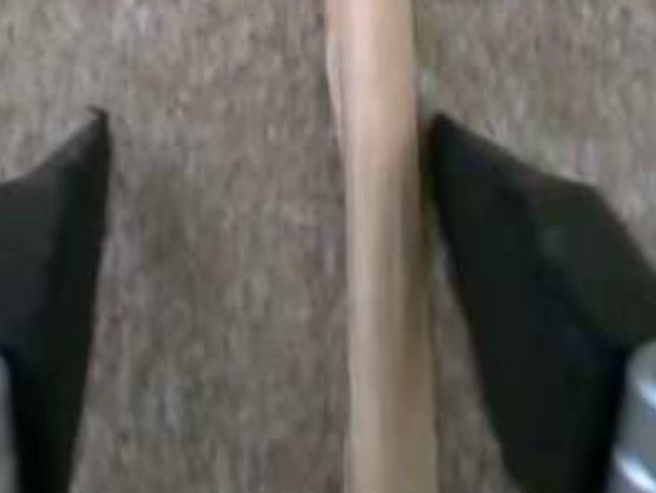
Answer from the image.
Guess how far the wooden stick at x=372, y=138 is from the lens.
[1] 31.3 cm
[2] 8.1 cm
[3] 19.9 cm
[4] 12.7 cm
Answer:
4
what is distance of the point at x=248, y=50 to the camera
[1] 23.3 cm
[2] 7.5 cm
[3] 13.2 cm
Answer:
3
How far is the point at x=63, y=362 from where the picture was taken?
[1] 8.7 cm
[2] 18.2 cm
Answer:
1
Let me know whether the point at x=545, y=146 is farther from the camera than 5 cm.
[1] Yes
[2] No
Answer:
1
Measure the wooden stick at x=372, y=138 to the point at x=625, y=115, straight line.
[1] 2.5 cm
[2] 4.0 cm
Answer:
2
How far apart are the point at x=63, y=362 and the point at x=218, y=370 in real space, point to point?
[1] 3.9 cm
[2] 1.8 cm
[3] 8.5 cm
Answer:
1
So how far away from us is the point at x=218, y=370 in this picture?
[1] 12.4 cm
[2] 41.3 cm
[3] 22.6 cm
[4] 75.3 cm
Answer:
1
